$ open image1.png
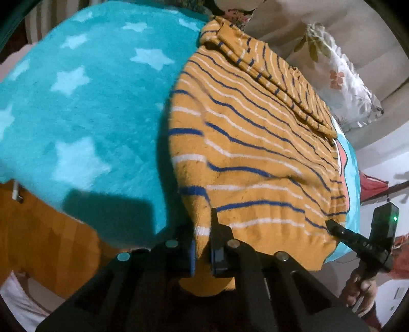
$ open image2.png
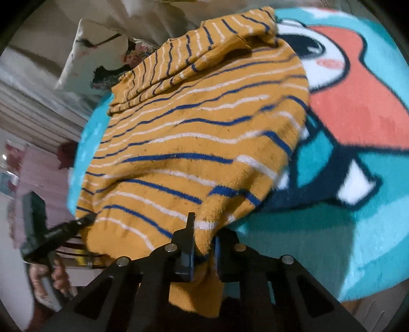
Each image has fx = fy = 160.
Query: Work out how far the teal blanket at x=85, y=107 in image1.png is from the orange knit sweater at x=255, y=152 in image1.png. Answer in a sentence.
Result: They're about 19.0 centimetres apart.
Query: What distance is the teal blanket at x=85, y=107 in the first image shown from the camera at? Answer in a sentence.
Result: I'd say 11.2 centimetres.
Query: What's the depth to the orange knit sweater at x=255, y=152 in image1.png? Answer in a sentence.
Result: I'd estimate 17.1 centimetres.
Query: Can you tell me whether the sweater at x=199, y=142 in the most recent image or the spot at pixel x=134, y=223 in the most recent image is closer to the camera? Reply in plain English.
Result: The sweater at x=199, y=142 in the most recent image, I think.
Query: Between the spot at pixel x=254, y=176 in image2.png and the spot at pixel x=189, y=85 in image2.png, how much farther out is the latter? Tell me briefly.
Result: 9.0 centimetres behind.
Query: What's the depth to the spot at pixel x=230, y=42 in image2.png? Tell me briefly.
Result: About 14.2 centimetres from the camera.
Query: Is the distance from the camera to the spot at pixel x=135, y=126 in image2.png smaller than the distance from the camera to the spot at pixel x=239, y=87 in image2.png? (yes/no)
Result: No
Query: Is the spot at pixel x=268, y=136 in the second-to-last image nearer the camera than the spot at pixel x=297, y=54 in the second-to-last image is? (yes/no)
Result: Yes
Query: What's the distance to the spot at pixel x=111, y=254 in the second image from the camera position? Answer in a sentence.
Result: The spot at pixel x=111, y=254 in the second image sits about 16.0 centimetres away.
